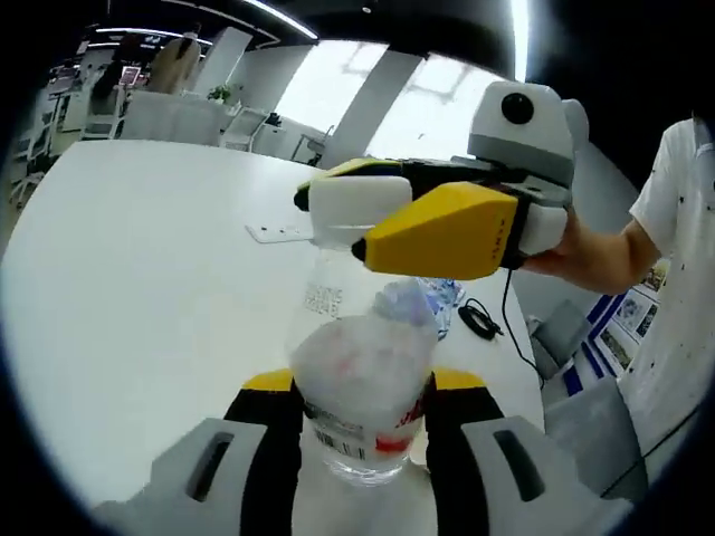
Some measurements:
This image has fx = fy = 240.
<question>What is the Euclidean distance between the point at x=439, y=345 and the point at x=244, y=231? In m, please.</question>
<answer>0.35m.</answer>
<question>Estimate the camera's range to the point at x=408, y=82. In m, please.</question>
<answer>2.35m.</answer>
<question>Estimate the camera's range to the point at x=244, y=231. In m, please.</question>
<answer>0.33m.</answer>
